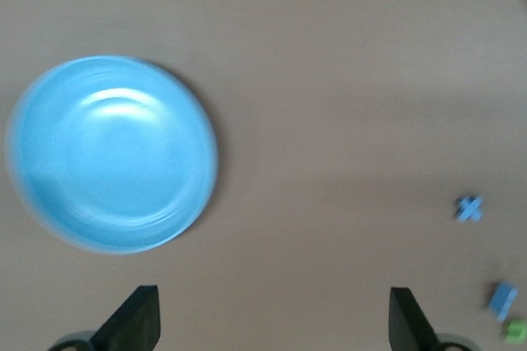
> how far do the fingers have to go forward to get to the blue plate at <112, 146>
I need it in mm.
237 mm
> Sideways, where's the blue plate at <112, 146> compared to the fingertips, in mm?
Left: 180 mm
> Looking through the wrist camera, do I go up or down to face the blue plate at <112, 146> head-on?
Up
